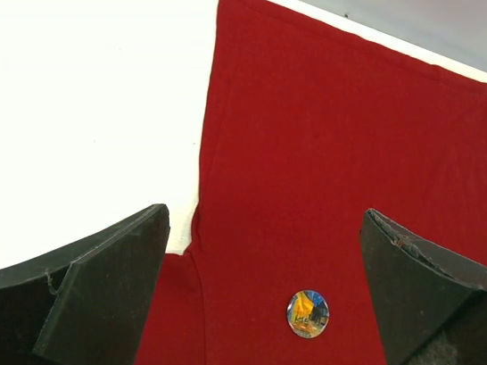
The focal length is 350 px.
* **the fabric near [328, 126] forward separation from fingertips along the approach axis:** 25.2 centimetres
* **fingertip-to-fabric near [328, 126] lateral offset:** Right: 7.0 centimetres
